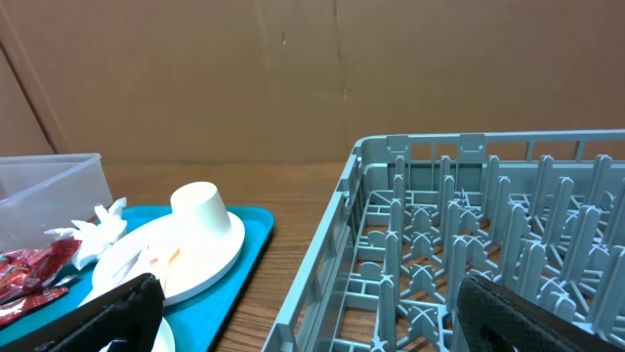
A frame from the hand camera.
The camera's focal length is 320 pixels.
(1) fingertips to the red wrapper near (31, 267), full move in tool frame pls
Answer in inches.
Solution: In the end effector's frame, the offset from the fingertips to the red wrapper near (31, 267) is 13.2 inches left, 7.3 inches down and 8.7 inches forward.
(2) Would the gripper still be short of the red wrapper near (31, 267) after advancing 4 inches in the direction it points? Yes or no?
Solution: Yes
